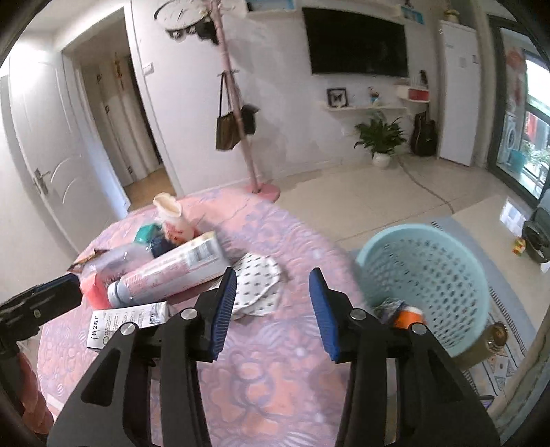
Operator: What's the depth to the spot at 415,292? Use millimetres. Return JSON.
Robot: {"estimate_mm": 427}
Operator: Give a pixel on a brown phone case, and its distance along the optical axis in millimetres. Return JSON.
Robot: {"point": null, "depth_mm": null}
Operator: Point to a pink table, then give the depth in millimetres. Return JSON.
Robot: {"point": [275, 361], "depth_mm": 163}
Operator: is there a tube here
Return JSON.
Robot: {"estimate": true}
